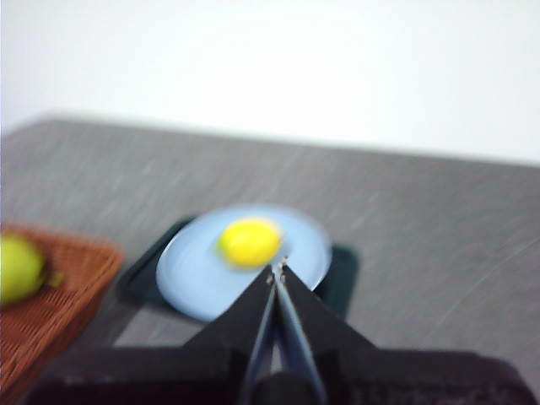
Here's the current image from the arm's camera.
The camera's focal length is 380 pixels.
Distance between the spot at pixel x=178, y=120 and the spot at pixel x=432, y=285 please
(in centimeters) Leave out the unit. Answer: 66.0
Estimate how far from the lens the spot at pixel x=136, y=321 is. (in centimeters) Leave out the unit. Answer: 41.0
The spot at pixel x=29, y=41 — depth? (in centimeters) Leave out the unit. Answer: 88.4
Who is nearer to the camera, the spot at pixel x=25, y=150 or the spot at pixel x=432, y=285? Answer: spot at pixel x=432, y=285
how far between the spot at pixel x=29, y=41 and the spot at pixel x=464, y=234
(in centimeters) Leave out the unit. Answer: 99.8
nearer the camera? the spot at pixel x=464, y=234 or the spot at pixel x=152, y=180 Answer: spot at pixel x=464, y=234
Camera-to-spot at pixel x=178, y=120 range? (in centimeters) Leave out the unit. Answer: 87.9
